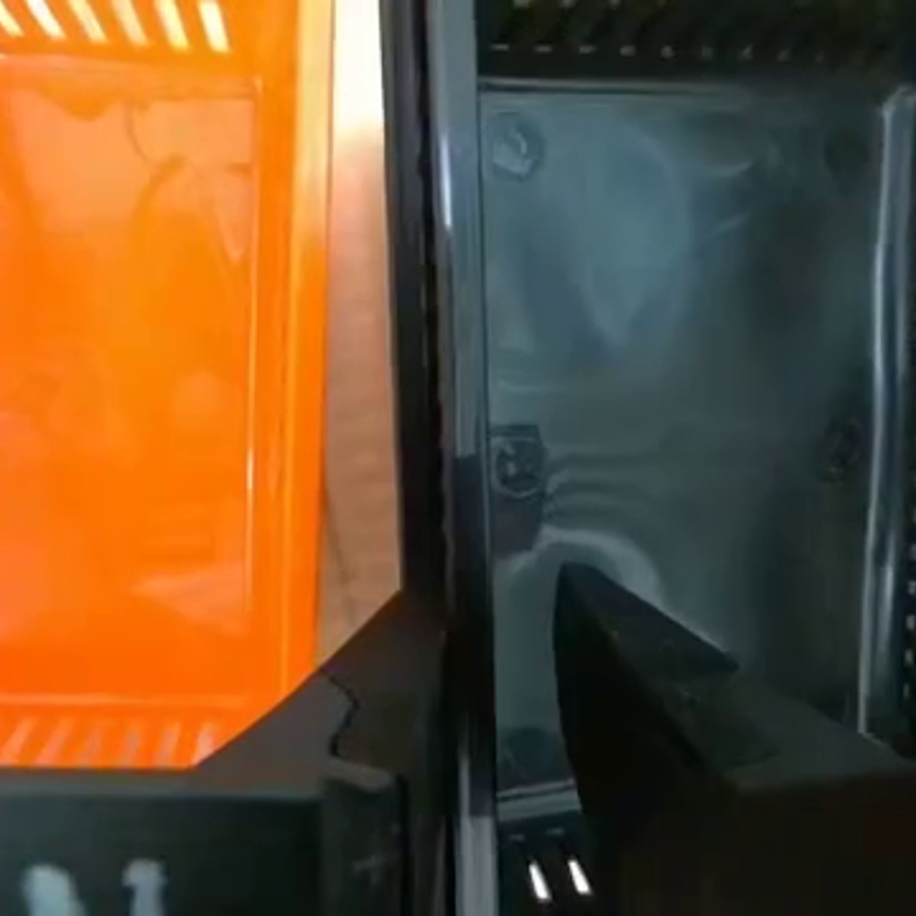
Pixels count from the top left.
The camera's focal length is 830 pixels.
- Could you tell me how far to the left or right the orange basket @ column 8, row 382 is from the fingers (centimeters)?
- 9.0 cm to the left.
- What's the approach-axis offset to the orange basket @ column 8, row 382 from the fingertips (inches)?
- Approximately 2.4 in.
